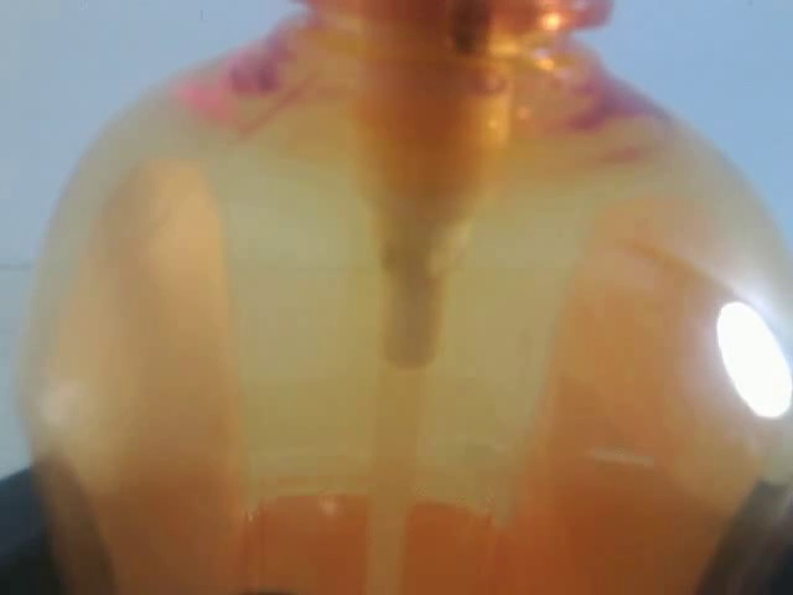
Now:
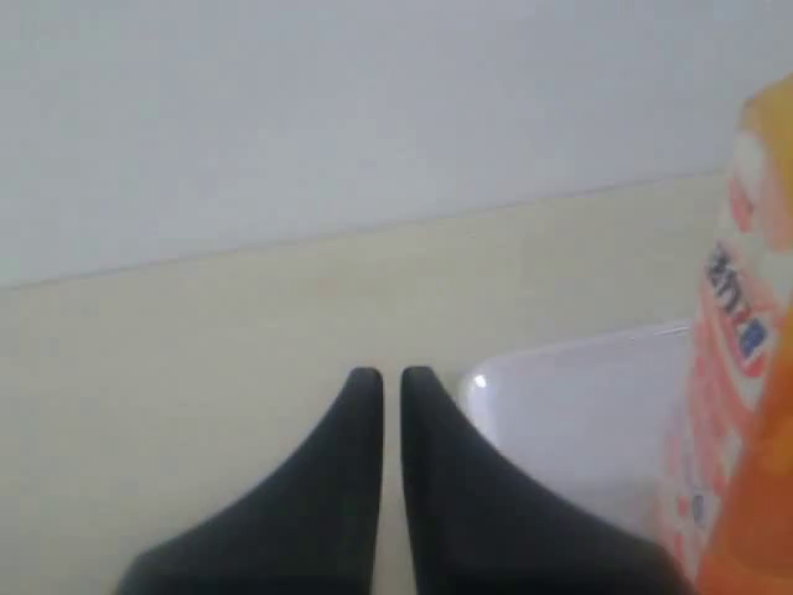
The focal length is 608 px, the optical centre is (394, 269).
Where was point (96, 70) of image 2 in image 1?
out of view
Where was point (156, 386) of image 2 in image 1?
out of view
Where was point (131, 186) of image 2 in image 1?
out of view
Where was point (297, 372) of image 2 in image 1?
out of view
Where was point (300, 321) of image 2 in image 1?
out of view
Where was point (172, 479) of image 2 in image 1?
out of view
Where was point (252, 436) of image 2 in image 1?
out of view
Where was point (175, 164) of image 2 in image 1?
out of view
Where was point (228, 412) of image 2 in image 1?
out of view
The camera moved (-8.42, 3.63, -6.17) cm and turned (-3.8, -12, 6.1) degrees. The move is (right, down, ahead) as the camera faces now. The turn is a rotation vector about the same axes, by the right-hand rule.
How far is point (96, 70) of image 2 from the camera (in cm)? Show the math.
In image 1: out of view, so can't triangulate
Depth by eye ≈ 44.1 cm
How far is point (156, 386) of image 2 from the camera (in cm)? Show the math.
In image 1: out of view, so can't triangulate
Depth by eye ≈ 40.1 cm
